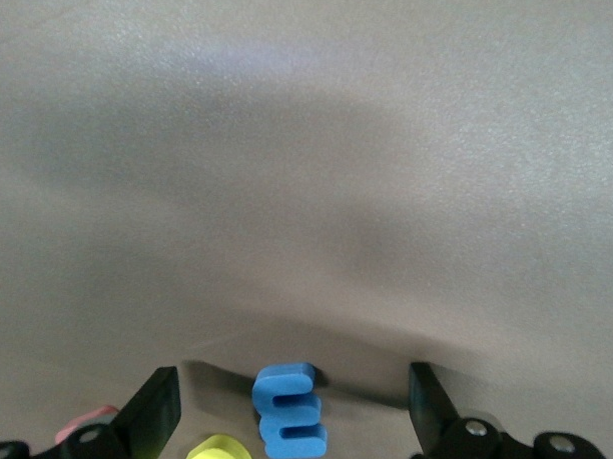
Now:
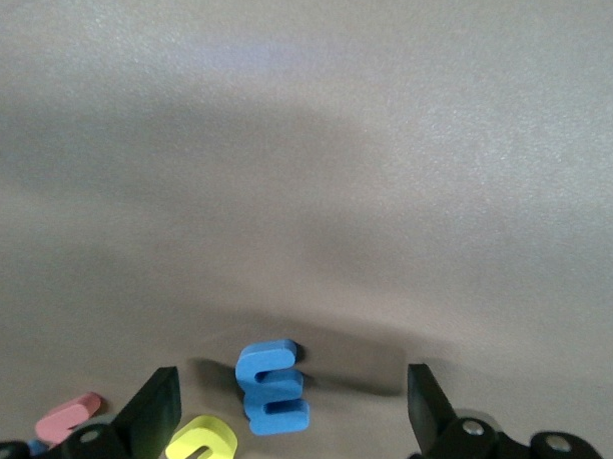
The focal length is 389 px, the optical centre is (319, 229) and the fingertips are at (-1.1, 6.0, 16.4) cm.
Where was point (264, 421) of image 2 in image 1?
[280, 445]
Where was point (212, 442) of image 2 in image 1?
out of view
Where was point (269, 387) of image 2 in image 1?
[286, 412]
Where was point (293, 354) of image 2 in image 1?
[311, 379]
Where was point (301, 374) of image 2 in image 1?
[318, 398]
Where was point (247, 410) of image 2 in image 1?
[263, 433]
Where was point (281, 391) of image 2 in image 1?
[298, 416]
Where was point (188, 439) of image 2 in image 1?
out of view
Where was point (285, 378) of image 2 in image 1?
[303, 403]
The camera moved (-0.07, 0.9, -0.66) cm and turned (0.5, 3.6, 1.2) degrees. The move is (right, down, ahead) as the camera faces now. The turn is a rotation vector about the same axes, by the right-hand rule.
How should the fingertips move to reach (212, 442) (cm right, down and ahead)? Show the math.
In image 1: out of view, so can't triangulate
Depth by eye ≈ 15.4 cm
Right of the camera = (x - centre x) * depth / focal length = (212 - 319) * 15.4 / 389 = -4.2 cm
Down from the camera = (y - centre y) * depth / focal length = (442 - 229) * 15.4 / 389 = 8.4 cm
From the fingertips = (right, down, depth) - fingertips = (-4.2, 8.4, 15.4) - (-1.1, 6.0, 16.4) = (-3.1, 2.4, -1.0) cm
Between the fingers? no
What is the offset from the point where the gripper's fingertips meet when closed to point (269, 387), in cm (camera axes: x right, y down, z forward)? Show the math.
In image 1: (286, 412)
Lens distortion: small
Without the rotation = (286, 412) rotated by (-0.5, -3.6, -1.2) degrees = (265, 418)
Disparity in y = 418 - 387 = 31 px
Pixels from centre = 418 - 229 = 189 px
Depth = (focal length * move down - pixels from centre * move ahead) / disparity = (389 * 0.9 - 189 * (-0.66)) / 31 = (350.1 - (-124.74)) / 31 = 474.84 / 31 = 15.3 cm
Right of the camera = (x - centre x) * depth / focal length = (269 - 319) * 15.3 / 389 = -2.0 cm
Down from the camera = (y - centre y) * depth / focal length = (387 - 229) * 15.3 / 389 = 6.2 cm
From the fingertips = (right, down, depth) - fingertips = (-2.0, 6.2, 15.3) - (-1.1, 6.0, 16.4) = (-0.9, 0.2, -1.1) cm
Between the fingers? yes
